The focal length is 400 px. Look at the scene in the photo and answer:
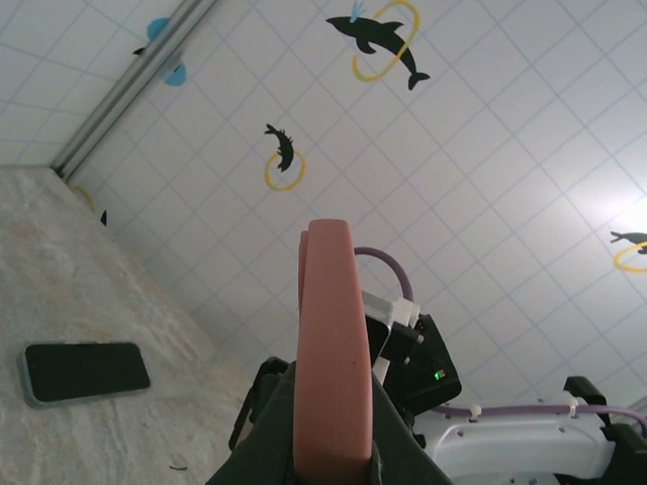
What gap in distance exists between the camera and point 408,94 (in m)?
0.655

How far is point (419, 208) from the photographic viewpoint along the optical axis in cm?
69.1

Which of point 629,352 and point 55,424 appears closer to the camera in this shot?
point 55,424

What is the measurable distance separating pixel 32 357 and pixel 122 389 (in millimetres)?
107

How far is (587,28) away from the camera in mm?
605

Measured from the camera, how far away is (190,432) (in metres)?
0.530

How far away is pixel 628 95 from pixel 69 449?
2.922 ft

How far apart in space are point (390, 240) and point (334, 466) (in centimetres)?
66.3

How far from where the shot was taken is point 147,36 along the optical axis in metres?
0.643

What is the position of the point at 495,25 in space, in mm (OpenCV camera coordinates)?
(274, -346, 619)

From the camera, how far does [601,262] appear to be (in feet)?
2.208

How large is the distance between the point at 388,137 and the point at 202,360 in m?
0.484

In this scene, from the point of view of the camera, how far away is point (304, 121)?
685mm

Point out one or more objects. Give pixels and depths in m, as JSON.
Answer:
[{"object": "case", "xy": [329, 344], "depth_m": 0.071}]

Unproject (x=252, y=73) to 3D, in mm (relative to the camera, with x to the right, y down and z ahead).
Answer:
(-121, -294, 678)

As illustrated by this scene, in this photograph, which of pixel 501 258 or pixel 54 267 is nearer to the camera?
pixel 54 267

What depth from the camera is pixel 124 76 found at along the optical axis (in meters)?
0.674

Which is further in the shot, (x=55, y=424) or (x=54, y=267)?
(x=54, y=267)
